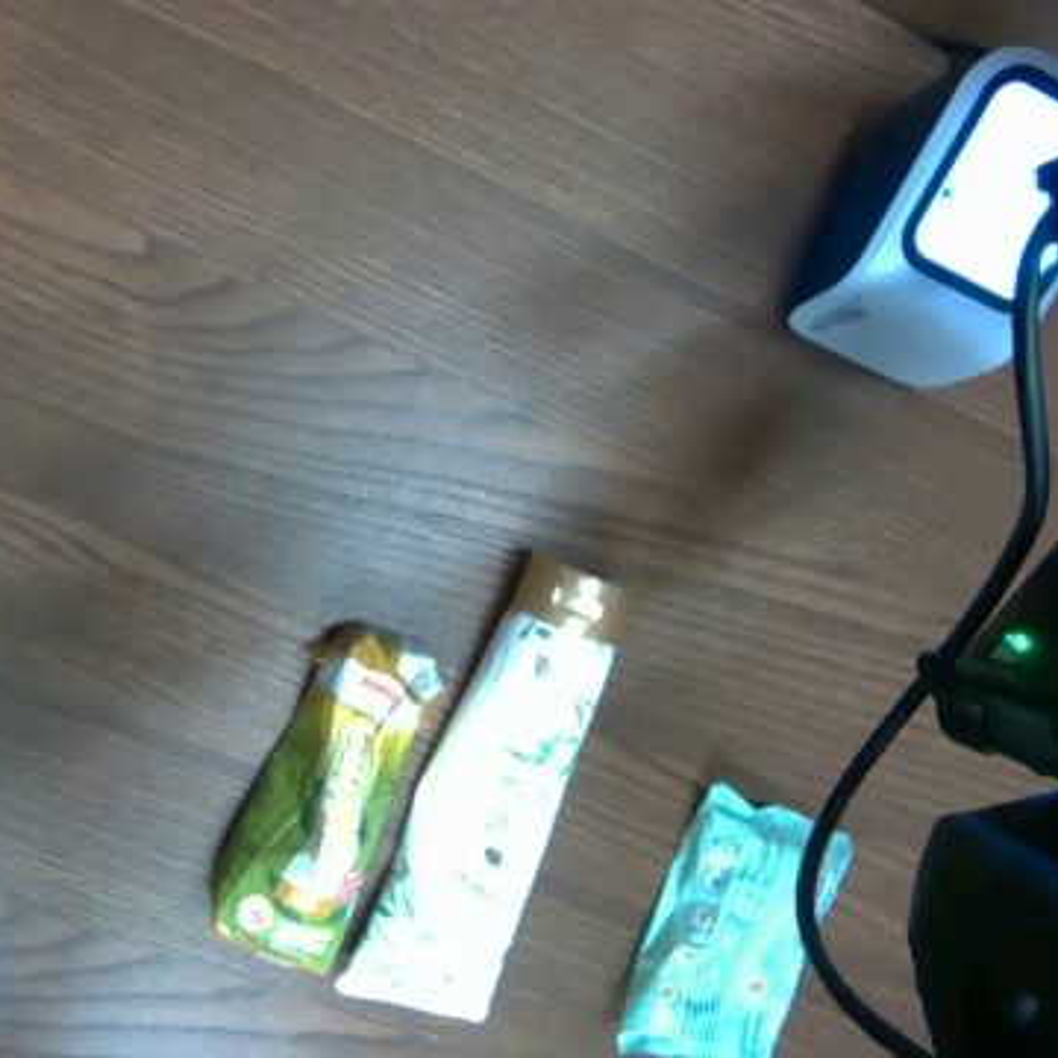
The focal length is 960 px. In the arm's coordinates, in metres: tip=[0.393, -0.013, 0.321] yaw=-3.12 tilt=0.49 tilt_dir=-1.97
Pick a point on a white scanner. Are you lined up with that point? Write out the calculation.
White scanner: at (956, 201)
Going straight down, the gripper lands at: (236, 597)
Error right in the picture: about 0.289 m
Error up in the picture: about 0.168 m
Picture right, in the arm's axes = (cos(yaw), sin(yaw)) = (cos(-3.12), sin(-3.12)) = (-1.000, -0.022)
Picture up, in the arm's axes = (-sin(yaw), cos(yaw)) = (0.022, -1.000)
Move = error right * picture right + error up * picture up = 0.289 * (-1.000, -0.022) + 0.168 * (0.022, -1.000) = (-0.285, -0.174) m
Target = tip + move = (0.393, -0.013) + (-0.285, -0.174) = (0.108, -0.187) m
Length of the move = sqrt((-0.285)^2 + (-0.174)^2) = 0.334 m
Lined up (within 0.02 m)? 0.334 >= 0.02, so no
